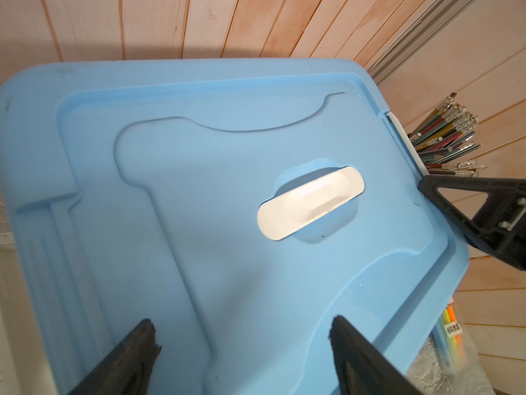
lateral move to align with the lid near <206, 171>: 20 millimeters to the left
end effector to the lid near <206, 171> axial: 65 millimeters
